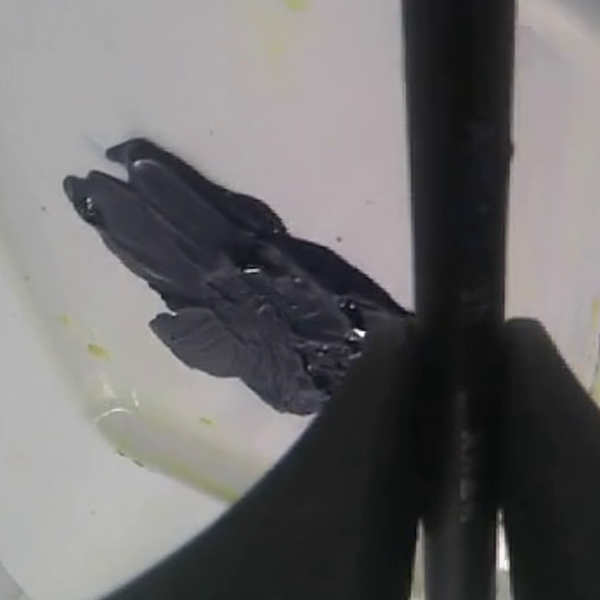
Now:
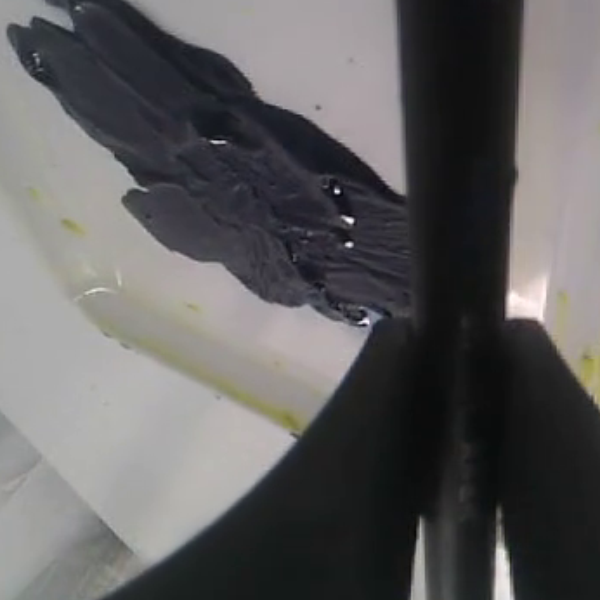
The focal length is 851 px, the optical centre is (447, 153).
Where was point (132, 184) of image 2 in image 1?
[163, 309]
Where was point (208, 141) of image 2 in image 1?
[241, 270]
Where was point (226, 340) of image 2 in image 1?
[236, 452]
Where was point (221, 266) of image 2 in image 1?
[239, 380]
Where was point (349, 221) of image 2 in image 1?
[360, 333]
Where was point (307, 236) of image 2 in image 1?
[322, 349]
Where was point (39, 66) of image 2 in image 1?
[90, 210]
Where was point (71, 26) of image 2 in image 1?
[127, 178]
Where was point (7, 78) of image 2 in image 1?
[56, 220]
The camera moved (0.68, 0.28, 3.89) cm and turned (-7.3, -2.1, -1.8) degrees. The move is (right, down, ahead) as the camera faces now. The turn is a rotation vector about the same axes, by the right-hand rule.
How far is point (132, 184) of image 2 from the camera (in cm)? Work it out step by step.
Same point in image 1: (163, 309)
Lens distortion: small
Without the rotation = (163, 309) rotated by (7.3, 2.1, 1.8) degrees = (198, 190)
Shift in x = 198 − 132 = 66 px
Pixels from centre = 198 − 447 = -249 px
Depth = (focal length × move right − pixels from centre × move ahead) / shift = (851 × 0.68 − (-249) × 3.89) / 66 = (578.68 − (-968.61)) / 66 = 1547.29 / 66 = 23.4 cm
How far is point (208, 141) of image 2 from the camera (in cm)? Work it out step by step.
Same point in image 1: (241, 270)
Lens distortion: small
Without the rotation = (241, 270) rotated by (7.3, 2.1, 1.8) degrees = (274, 154)
Shift in x = 274 − 208 = 66 px
Pixels from centre = 274 − 447 = -173 px
Depth = (focal length × move right − pixels from centre × move ahead) / shift = (851 × 0.68 − (-173) × 3.89) / 66 = (578.68 − (-672.97)) / 66 = 1251.65 / 66 = 19.0 cm
